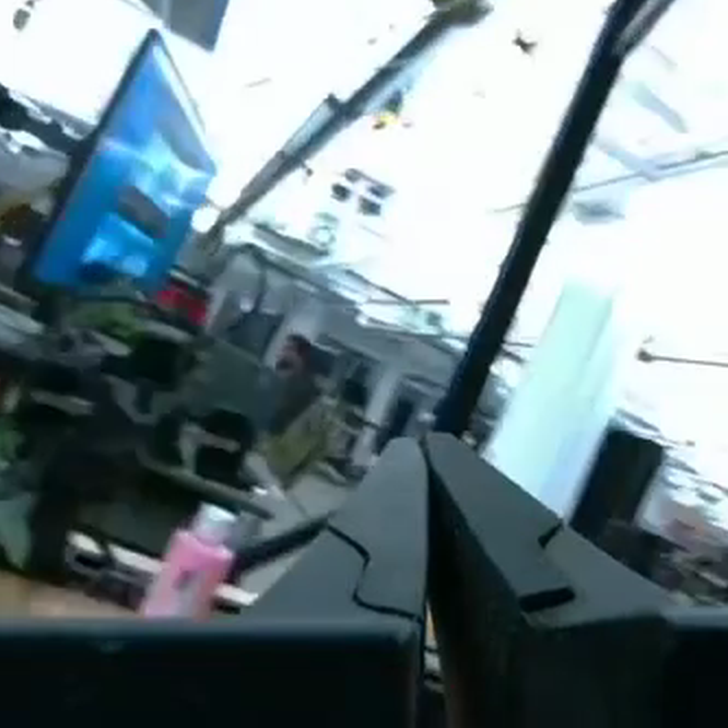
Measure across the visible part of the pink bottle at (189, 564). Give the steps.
True size: about 5.2 cm
Opposite edges: (164, 553), (224, 581)
Size in the image = sqrt((224 - 164)^2 + (581 - 553)^2) = 66 px
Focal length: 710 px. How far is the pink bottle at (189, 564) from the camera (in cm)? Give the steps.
Depth = focal length * true size / size in the image = 710 * 5.2 / 66 = 55.9 cm
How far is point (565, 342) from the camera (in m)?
3.809
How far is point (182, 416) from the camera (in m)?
0.601
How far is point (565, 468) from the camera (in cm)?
374.5
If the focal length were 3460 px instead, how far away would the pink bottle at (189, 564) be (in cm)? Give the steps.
Depth = focal length * true size / size in the image = 3460 * 5.2 / 66 = 272.6 cm
